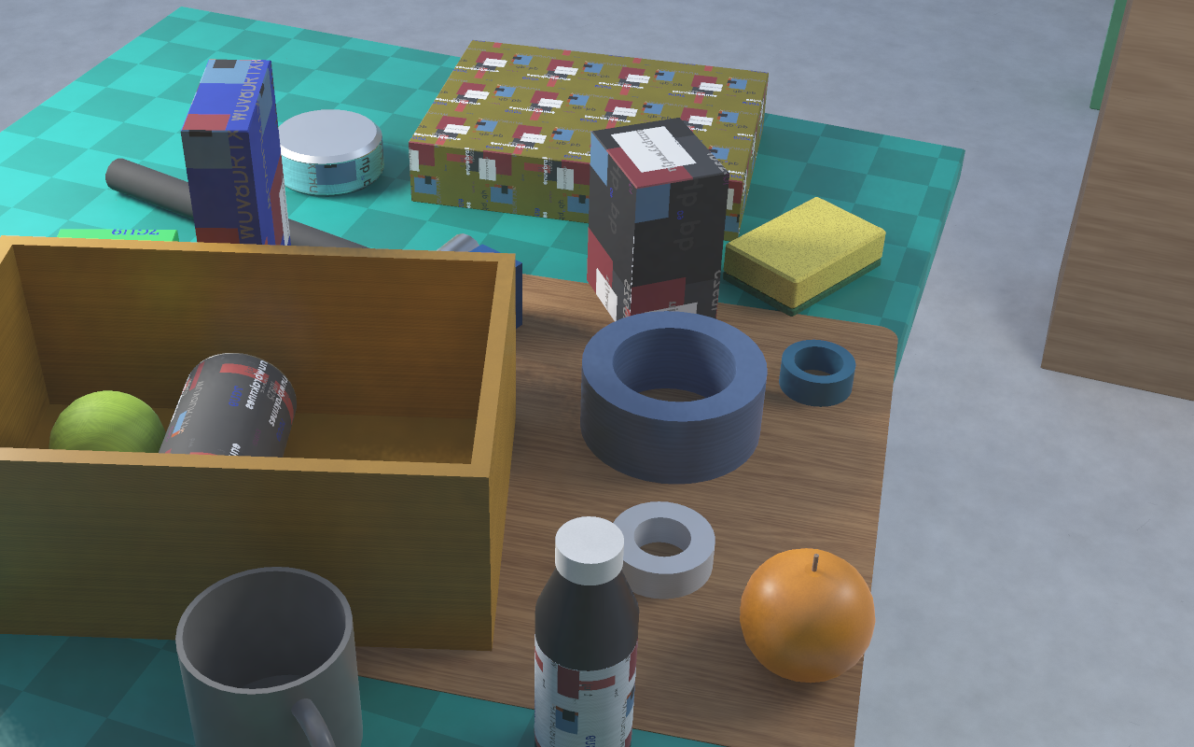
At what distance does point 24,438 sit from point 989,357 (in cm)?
160.8

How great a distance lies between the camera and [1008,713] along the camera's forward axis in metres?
1.69

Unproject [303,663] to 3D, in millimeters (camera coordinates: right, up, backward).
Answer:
(-149, -147, -774)

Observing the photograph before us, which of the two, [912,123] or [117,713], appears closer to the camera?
[117,713]

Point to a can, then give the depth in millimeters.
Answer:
(330, 152), 1156 millimeters

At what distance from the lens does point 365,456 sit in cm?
92.0

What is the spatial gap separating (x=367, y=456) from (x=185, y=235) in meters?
0.30

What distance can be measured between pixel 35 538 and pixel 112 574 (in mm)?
42

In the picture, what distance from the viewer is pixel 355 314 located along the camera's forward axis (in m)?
0.91

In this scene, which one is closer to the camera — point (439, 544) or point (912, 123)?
point (439, 544)

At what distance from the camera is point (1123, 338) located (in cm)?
213.6

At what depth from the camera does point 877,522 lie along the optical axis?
2.921 ft

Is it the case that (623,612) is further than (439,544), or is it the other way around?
(439,544)

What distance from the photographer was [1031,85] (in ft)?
9.71

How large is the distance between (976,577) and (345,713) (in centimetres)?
128.6

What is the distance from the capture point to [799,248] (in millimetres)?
1072

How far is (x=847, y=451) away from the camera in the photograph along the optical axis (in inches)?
37.08

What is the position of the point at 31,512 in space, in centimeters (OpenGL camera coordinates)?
(-27.8, -6.8, -74.9)
